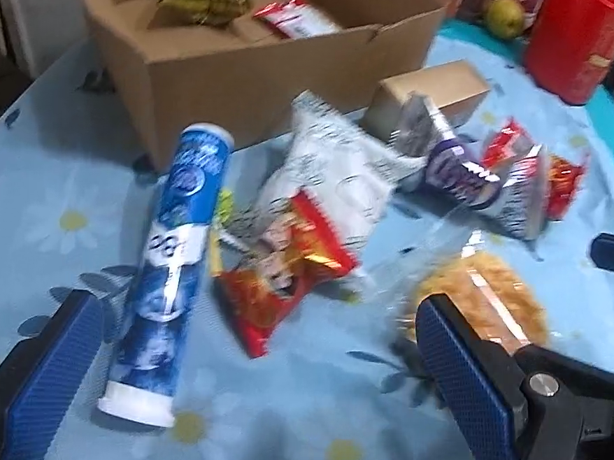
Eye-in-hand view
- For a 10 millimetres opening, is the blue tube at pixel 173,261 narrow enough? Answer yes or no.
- no
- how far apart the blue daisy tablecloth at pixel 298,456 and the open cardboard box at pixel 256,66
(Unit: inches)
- 7.8 inches
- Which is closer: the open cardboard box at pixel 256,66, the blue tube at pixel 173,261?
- the blue tube
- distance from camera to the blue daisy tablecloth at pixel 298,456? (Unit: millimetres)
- 160 millimetres
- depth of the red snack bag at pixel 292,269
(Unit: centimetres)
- 18.2 centimetres
